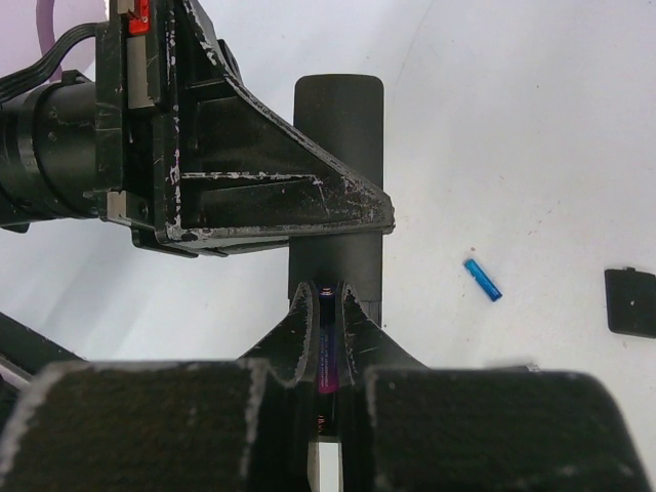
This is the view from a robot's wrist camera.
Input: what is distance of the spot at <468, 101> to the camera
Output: 45.0 cm.
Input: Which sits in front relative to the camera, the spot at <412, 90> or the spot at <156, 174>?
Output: The spot at <156, 174>.
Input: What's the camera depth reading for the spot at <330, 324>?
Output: 11.2 cm.
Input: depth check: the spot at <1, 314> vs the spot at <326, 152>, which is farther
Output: The spot at <1, 314>.
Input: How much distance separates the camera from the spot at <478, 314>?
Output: 35.7 cm.
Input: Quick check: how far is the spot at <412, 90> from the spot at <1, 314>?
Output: 52.1 cm.
